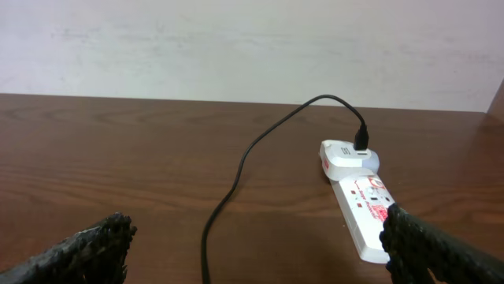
Would cropping away the right half of the photo leave the white adapter at <346, 155> in it? Answer: no
If the charger at <237, 181> shifted slightly left in the frame, would the horizontal distance between the charger at <237, 181> and the white adapter at <346, 155> shrink? Answer: no
A person stands in front of the camera, facing it. Which of their hands, left or right, is nearer to the white socket at <364, 208>? Answer: left
Suppose a light puff of air blows the charger at <237, 181> slightly toward the camera's right. Do the charger at <237, 181> and the white socket at <364, 208> end up further apart or closer together? Answer: closer together
Looking from the bottom of the picture upward, is the white adapter at <346, 155> seen earlier than the white socket at <364, 208>? Answer: no
